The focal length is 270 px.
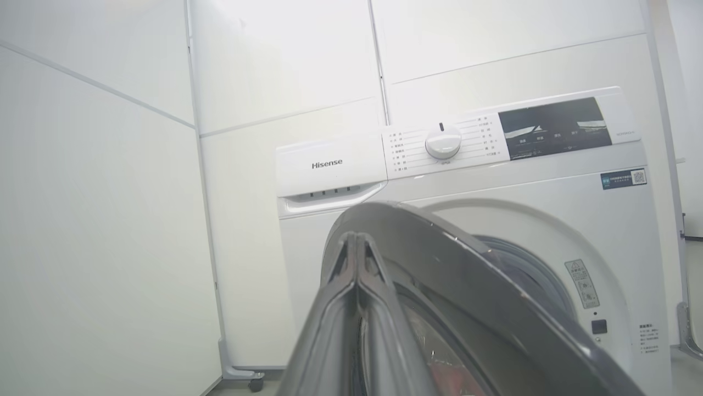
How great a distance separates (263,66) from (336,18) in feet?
1.054

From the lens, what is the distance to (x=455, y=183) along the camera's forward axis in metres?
0.395

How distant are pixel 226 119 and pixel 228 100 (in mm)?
76

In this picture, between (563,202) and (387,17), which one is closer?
(563,202)

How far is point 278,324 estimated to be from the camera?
3.525ft

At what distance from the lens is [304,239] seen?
431 millimetres

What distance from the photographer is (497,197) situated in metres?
0.386

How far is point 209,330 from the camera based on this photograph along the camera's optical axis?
1.090 metres

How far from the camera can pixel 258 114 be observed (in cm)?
103.0

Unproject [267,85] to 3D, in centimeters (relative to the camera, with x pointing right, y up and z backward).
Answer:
(-30.9, 41.3, -102.1)

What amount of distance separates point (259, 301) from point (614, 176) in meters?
1.113

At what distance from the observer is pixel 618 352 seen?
1.194 ft

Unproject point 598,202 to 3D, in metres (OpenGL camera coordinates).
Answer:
(0.345, -0.011, -0.362)

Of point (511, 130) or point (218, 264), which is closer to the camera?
point (511, 130)

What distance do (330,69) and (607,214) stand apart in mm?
877

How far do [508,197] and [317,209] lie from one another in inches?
11.07

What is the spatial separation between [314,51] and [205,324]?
112.8cm

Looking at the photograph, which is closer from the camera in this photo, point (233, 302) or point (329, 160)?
point (329, 160)

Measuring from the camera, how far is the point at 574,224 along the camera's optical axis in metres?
0.371

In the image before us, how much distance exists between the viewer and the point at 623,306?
1.189 ft

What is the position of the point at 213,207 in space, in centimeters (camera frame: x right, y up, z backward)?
(-54.7, -5.3, -109.6)
